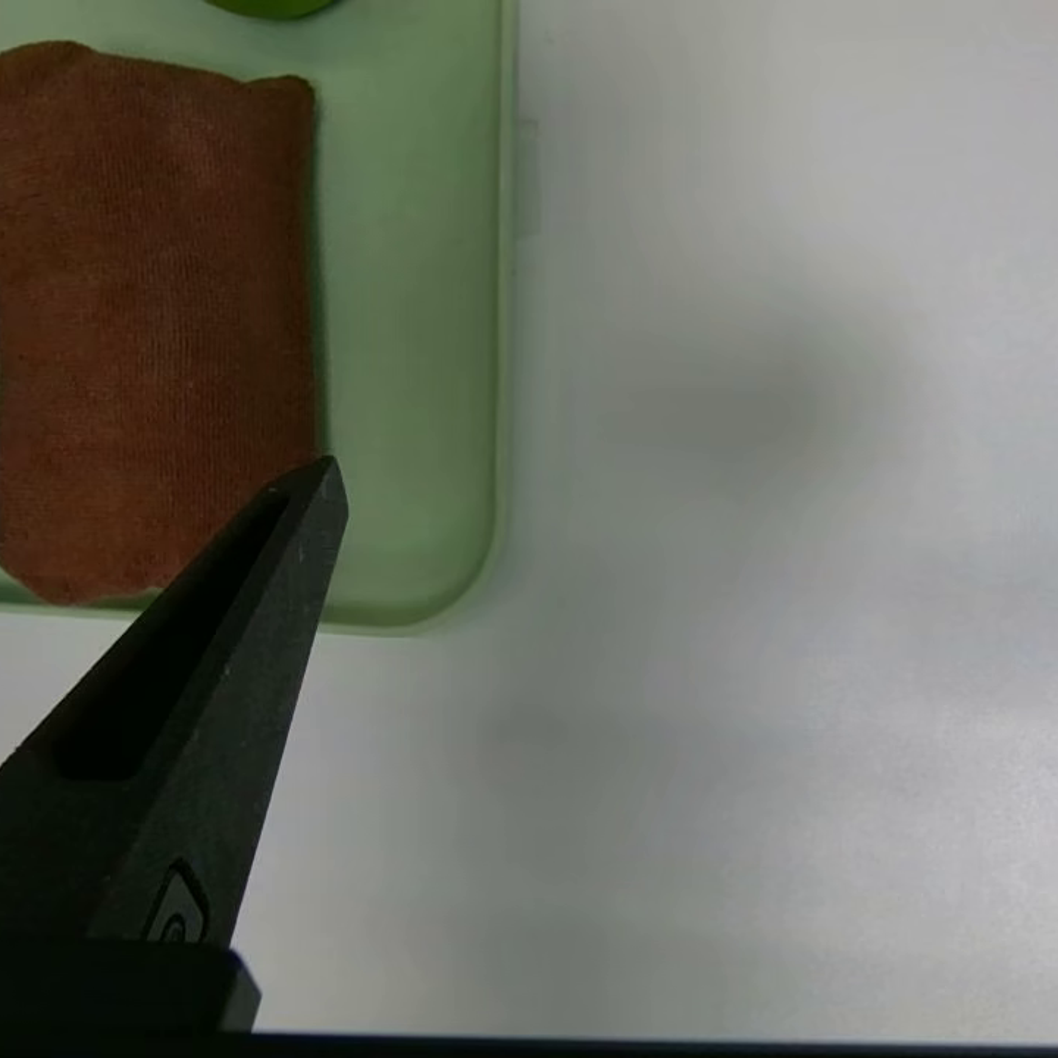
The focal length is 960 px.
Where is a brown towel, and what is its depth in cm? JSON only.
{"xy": [135, 156], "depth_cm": 22.8}
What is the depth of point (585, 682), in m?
0.265
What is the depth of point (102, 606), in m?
0.293
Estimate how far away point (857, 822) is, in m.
0.254
